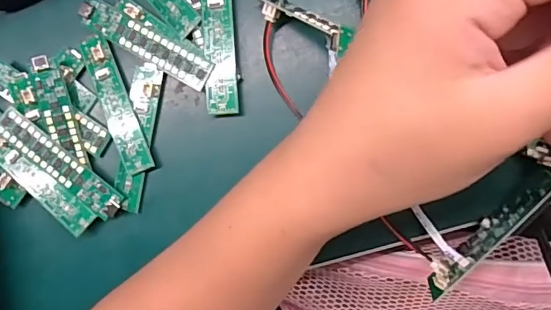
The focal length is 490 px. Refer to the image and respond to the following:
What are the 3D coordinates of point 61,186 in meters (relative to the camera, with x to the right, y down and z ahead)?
(-0.123, 0.018, 0.277)

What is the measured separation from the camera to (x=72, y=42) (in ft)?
0.935

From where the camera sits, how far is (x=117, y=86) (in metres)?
0.277

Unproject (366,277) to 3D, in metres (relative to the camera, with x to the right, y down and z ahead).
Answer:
(0.056, 0.076, 0.315)

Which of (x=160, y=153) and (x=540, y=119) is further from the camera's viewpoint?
(x=160, y=153)

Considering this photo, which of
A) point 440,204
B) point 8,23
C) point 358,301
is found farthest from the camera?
point 358,301

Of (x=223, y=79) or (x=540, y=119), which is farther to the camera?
(x=223, y=79)

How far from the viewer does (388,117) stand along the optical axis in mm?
139

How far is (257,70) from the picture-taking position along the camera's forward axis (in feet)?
0.901

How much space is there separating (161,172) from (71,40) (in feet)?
0.315

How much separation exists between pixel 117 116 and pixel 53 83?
0.133ft

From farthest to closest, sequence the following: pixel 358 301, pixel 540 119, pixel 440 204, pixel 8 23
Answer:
pixel 358 301, pixel 8 23, pixel 440 204, pixel 540 119

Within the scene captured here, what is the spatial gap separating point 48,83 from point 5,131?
3.7 centimetres

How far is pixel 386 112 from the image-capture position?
0.458 feet

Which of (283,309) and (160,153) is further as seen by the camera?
(283,309)

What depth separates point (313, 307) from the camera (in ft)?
1.125

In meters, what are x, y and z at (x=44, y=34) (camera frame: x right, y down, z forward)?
(-0.140, -0.074, 0.291)

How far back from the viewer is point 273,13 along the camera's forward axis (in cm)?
25.7

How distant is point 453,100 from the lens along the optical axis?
5.18 inches

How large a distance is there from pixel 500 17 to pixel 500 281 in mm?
212

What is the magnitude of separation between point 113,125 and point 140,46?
48 mm

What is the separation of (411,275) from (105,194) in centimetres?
18.7

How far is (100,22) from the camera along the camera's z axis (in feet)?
0.902
